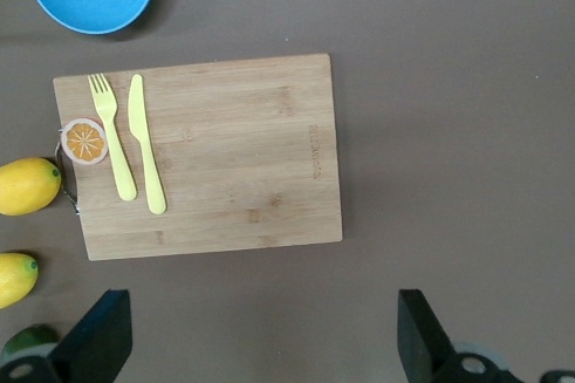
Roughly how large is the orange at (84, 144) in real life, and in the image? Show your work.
Real size ≈ 5.7 cm
Edge pixels: (84, 118), (84, 164)
Size in the image = 164 − 118 = 46 px
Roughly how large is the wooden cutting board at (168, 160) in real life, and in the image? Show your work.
Real size ≈ 32.4 cm
Edge pixels: (74, 168), (335, 147)
Size in the image = √((335 − 74)² + (168 − 147)²) = 262 px
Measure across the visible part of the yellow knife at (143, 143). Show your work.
Real size ≈ 16.9 cm
Edge pixels: (131, 79), (157, 213)
Size in the image = √((157 − 131)² + (213 − 79)²) = 136 px
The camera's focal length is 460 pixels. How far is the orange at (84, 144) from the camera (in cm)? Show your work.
Distance from the camera = focal length × real size / size in the image = 460 × 5.7 / 46 = 57.0 cm
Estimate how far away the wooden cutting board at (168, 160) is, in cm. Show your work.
Distance from the camera = focal length × real size / size in the image = 460 × 32.4 / 262 = 56.9 cm
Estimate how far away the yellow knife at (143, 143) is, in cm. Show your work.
Distance from the camera = focal length × real size / size in the image = 460 × 16.9 / 136 = 57.2 cm
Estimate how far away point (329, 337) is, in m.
0.625
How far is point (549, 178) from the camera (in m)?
0.579
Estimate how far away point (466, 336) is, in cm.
62.6
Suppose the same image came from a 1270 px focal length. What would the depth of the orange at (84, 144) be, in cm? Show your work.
Distance from the camera = focal length × real size / size in the image = 1270 × 5.7 / 46 = 157.4 cm
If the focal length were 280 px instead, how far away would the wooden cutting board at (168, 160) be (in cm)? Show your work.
Distance from the camera = focal length × real size / size in the image = 280 × 32.4 / 262 = 34.6 cm
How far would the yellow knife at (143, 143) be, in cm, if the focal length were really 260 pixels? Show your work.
Distance from the camera = focal length × real size / size in the image = 260 × 16.9 / 136 = 32.3 cm
